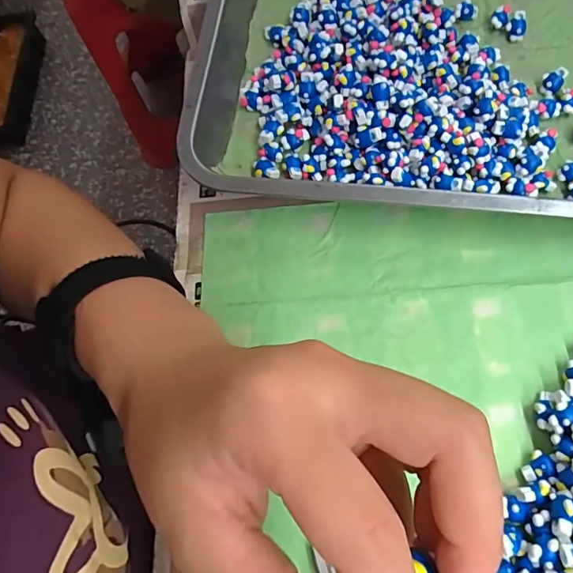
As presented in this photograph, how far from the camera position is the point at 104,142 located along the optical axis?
1.564 metres

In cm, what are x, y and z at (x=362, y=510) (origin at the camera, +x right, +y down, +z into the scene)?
(1.8, 5.0, 10.7)

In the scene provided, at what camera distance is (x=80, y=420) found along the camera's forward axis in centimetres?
27.1

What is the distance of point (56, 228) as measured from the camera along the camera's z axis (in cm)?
26.7

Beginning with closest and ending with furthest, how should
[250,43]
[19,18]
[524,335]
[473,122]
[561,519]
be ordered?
[561,519], [524,335], [473,122], [250,43], [19,18]

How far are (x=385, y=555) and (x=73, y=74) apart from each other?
1919mm

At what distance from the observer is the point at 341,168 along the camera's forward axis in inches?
12.92

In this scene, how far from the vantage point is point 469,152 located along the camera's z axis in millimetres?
300

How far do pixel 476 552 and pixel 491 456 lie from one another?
22mm

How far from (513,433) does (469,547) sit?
0.604 ft

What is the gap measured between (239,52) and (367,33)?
4.43 inches

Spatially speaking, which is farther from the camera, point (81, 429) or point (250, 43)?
point (250, 43)

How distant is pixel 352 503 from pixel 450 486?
0.99 inches

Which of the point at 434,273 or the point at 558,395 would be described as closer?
the point at 558,395

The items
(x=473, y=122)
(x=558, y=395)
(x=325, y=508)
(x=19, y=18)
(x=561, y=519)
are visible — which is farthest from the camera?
(x=19, y=18)

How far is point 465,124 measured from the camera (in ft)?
1.028

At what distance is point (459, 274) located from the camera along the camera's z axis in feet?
0.988

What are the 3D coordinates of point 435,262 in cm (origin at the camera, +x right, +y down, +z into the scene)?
(10.3, -1.7, 30.6)

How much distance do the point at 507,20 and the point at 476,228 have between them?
177 mm

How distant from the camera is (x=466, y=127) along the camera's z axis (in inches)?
12.25

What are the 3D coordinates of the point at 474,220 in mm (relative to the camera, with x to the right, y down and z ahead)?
(135, -48, 314)

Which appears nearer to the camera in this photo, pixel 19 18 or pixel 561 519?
pixel 561 519

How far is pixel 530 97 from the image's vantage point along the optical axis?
319mm
